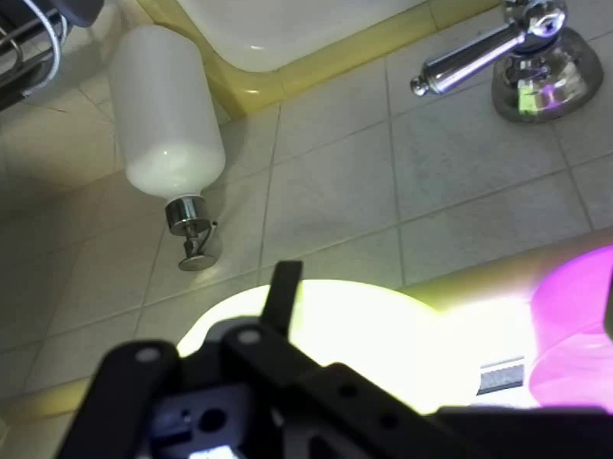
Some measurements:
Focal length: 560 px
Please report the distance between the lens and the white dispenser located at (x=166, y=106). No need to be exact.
438 millimetres.
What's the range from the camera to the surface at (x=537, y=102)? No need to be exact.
348 millimetres.
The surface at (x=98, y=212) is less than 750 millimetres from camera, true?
Yes.
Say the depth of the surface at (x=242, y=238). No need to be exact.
438 millimetres.
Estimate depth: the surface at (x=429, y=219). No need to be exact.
353 millimetres.
